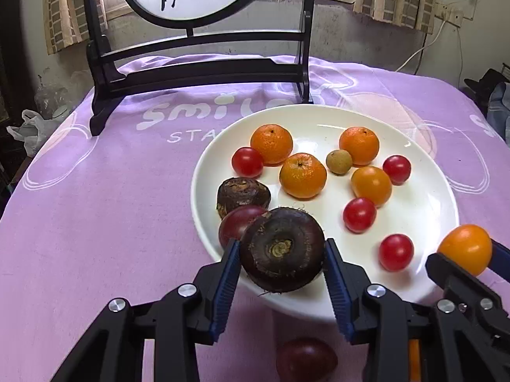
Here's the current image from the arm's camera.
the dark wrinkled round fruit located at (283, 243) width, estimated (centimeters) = 4
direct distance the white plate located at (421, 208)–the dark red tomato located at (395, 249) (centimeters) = 9
